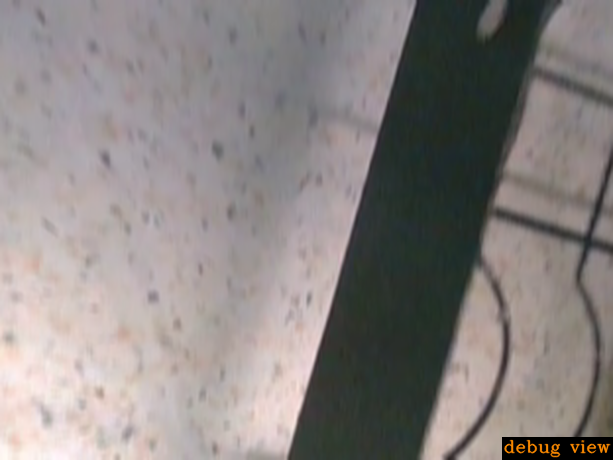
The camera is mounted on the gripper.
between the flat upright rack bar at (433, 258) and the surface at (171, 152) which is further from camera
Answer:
the surface at (171, 152)
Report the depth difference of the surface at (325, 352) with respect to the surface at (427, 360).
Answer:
0.035 m
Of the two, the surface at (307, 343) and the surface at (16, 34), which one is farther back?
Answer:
the surface at (307, 343)
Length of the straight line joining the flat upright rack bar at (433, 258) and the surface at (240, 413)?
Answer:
0.081 m
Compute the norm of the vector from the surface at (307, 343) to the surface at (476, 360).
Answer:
0.054 m
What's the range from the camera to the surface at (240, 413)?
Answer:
0.200 m
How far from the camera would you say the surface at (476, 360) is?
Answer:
0.227 m
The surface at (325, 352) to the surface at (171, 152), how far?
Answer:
0.062 m
